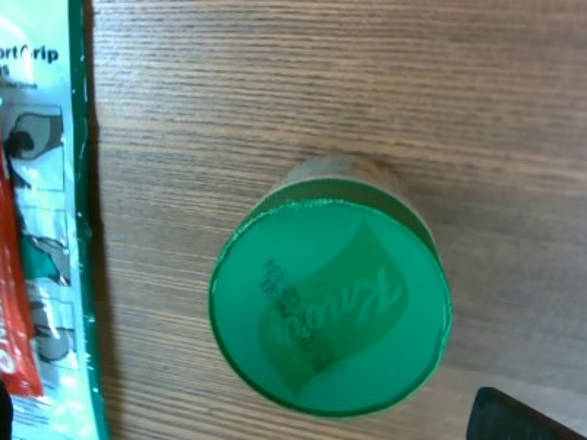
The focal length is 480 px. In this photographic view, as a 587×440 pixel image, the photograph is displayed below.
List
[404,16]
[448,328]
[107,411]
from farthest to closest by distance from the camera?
[107,411]
[404,16]
[448,328]

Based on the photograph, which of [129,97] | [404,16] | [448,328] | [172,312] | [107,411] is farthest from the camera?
[107,411]

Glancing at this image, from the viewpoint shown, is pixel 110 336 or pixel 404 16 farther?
pixel 110 336

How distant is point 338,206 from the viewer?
0.393 ft

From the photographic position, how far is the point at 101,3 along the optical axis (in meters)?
0.198

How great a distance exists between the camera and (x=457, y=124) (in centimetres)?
19.2

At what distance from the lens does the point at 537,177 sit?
193mm

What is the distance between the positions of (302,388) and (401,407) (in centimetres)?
11.1

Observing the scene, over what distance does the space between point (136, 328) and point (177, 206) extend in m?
0.071

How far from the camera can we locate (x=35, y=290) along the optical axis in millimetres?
225

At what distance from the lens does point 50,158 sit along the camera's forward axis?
0.206 metres

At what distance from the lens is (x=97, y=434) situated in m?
0.249

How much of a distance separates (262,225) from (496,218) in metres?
0.116

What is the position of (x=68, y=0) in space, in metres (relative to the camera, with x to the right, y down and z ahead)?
(-0.096, -0.093, 0.194)

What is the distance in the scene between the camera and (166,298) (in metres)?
0.231

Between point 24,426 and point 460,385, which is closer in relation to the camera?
point 460,385

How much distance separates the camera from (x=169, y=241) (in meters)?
0.222

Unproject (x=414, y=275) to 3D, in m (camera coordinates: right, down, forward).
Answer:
(0.030, 0.014, 0.122)

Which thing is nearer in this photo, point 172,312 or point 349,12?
point 349,12

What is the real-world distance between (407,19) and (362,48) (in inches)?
0.74

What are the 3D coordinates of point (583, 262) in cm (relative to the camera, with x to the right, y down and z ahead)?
(11.3, 1.7, 19.8)

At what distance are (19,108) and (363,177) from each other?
0.512 ft
